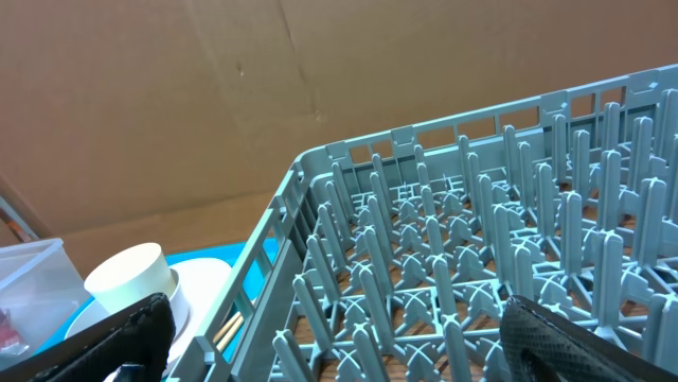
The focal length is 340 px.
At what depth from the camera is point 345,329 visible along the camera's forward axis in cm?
30.4

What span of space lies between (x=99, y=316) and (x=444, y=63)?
567 millimetres

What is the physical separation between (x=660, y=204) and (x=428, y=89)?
35.1 centimetres

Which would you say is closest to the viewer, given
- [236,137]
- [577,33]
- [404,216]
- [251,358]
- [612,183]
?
[251,358]

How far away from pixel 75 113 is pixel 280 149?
423 mm

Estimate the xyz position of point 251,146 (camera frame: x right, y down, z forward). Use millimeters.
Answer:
(-158, -79, 644)

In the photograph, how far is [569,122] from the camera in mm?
418

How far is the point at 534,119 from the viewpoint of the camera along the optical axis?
47.0cm

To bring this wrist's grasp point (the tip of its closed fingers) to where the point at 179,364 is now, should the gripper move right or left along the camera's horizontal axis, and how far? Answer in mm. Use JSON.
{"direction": "left", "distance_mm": 96}

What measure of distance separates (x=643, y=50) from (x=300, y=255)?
54.1cm

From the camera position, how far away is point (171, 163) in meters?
0.695

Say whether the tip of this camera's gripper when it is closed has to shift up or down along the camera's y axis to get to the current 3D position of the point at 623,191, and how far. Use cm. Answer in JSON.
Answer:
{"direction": "up", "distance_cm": 3.3}

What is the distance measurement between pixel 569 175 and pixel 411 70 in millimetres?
264

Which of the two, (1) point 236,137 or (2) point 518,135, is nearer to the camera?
(2) point 518,135

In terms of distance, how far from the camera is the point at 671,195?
31.5 centimetres

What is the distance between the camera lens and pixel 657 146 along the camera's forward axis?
1.276 ft

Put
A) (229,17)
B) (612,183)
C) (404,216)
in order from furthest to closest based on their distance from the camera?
1. (229,17)
2. (404,216)
3. (612,183)

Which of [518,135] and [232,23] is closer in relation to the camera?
[518,135]

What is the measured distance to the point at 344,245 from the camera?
430 mm

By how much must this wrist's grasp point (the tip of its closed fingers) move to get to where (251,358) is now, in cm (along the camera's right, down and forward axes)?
(-6.6, 9.6, 17.2)

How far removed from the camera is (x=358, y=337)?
0.211 metres

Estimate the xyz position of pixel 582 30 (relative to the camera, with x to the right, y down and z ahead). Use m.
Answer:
(0.340, -0.220, 0.470)

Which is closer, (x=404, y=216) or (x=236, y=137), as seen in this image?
(x=404, y=216)

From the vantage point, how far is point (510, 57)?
19.71 inches

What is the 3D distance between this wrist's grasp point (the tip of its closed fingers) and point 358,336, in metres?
0.130

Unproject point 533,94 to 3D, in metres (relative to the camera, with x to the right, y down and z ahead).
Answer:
(0.300, -0.143, 0.518)

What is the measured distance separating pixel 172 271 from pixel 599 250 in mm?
393
